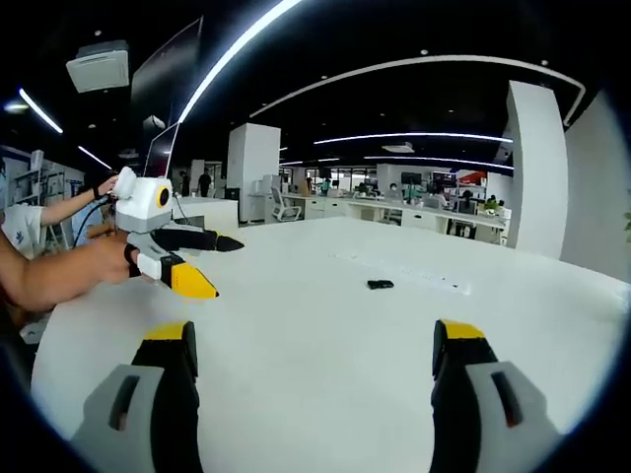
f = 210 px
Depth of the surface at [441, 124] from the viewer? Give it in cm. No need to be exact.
315 centimetres
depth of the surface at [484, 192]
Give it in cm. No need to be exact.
428 centimetres
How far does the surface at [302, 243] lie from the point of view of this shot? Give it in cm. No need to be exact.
56 centimetres
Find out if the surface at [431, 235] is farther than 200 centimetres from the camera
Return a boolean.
False
